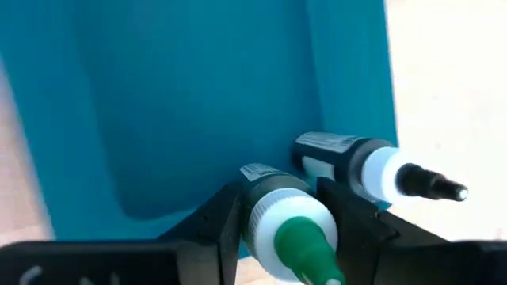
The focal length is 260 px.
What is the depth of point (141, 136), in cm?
17.6
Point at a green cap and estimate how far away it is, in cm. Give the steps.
Pixel: (305, 252)
Opposite edges: (289, 267), (329, 245)
Size in pixels = sqrt((329 - 289)^2 + (267 - 245)^2) = 46 px
Physical size ≈ 1.2 cm
Distance from the camera = focal length * physical size / size in pixels = 260 * 1.2 / 46 = 6.8 cm
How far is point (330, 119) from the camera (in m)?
0.206
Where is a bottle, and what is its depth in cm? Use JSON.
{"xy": [361, 161], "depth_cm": 13.3}
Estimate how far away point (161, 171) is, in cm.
18.3
